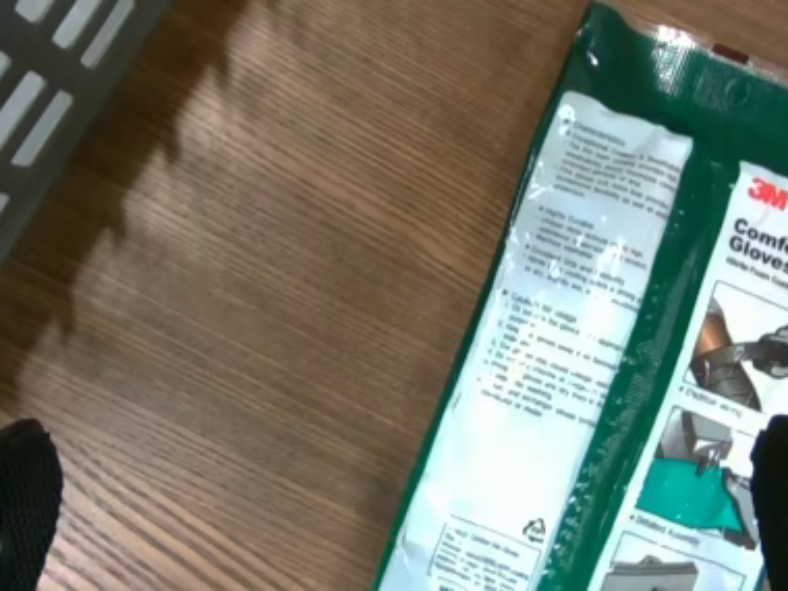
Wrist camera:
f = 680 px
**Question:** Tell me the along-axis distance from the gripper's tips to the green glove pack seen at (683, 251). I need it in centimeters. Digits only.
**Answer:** 14.2

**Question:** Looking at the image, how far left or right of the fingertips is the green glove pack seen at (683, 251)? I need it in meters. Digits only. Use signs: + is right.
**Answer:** 0.099

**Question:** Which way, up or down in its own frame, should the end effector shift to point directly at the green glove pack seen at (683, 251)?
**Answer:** down

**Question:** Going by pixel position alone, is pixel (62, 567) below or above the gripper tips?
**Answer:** below

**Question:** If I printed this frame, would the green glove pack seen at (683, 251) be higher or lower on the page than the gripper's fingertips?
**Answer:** higher

